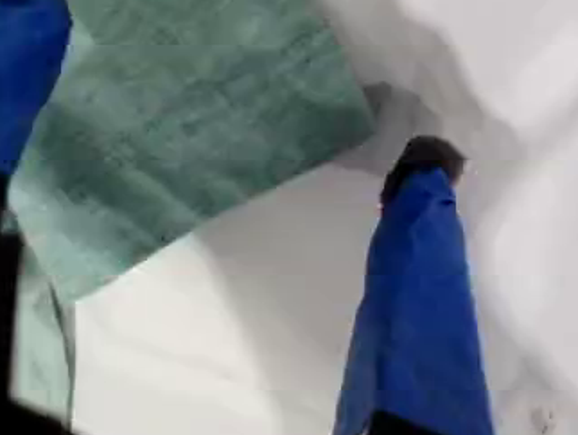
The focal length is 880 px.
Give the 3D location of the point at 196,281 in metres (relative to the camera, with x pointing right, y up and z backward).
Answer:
(-0.022, -0.016, -0.217)

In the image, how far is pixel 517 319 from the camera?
0.613 feet

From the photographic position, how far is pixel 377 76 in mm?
173

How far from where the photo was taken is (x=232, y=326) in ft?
0.721

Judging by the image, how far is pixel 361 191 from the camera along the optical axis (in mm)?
187

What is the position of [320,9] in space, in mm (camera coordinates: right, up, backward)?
(6, 40, -170)

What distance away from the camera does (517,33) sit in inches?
6.25

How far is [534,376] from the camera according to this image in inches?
7.57

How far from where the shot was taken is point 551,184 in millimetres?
170

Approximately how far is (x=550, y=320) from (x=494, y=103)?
1.98 inches

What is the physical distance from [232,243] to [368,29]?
0.211 ft

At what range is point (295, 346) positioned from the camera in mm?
215

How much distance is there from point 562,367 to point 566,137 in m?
0.054

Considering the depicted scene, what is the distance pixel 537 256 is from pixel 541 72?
40mm

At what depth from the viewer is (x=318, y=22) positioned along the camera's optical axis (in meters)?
0.170

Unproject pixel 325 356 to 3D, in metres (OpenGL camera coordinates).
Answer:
(0.009, -0.034, -0.212)

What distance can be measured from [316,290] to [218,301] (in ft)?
0.091
